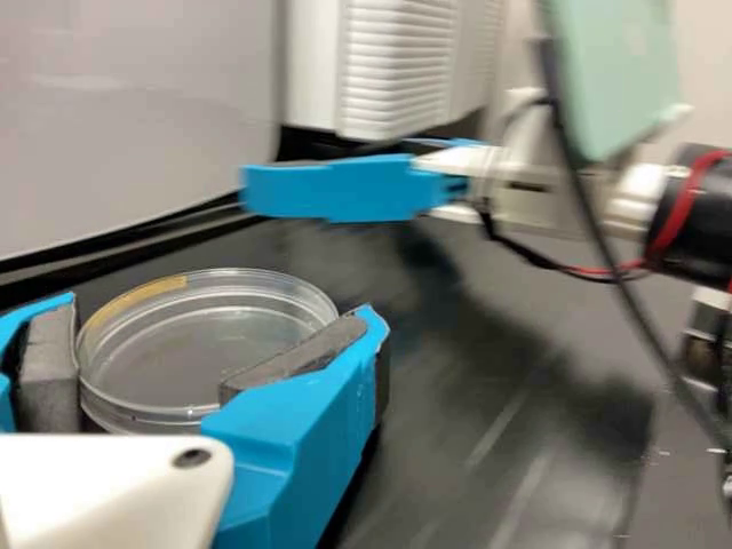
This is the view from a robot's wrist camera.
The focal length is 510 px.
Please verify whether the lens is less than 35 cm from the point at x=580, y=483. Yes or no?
yes
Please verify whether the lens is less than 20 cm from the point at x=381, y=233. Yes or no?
no
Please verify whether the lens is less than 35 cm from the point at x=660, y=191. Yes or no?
yes
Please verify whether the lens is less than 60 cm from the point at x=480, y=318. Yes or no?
yes
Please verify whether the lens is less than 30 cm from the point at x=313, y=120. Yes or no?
no
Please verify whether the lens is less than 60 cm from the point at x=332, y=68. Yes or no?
yes
